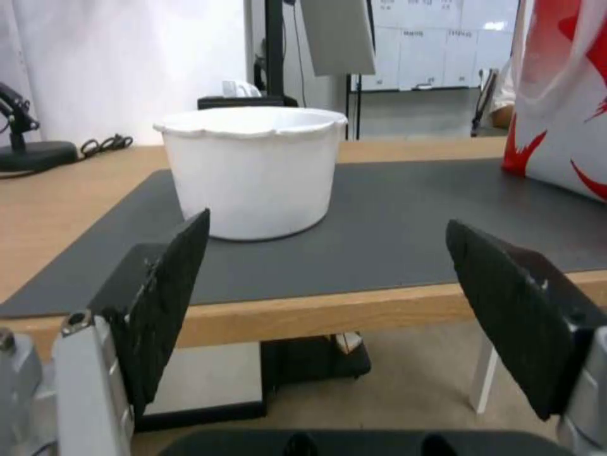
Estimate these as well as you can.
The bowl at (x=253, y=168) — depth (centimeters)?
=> 30.5 centimeters
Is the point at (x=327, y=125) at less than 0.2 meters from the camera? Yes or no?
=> No
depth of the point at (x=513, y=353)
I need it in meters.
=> 0.090 meters
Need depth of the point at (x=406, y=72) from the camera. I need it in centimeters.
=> 287.9 centimeters
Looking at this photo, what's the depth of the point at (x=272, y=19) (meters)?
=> 0.914 meters
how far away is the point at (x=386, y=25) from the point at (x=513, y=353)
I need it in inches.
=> 120.2 inches
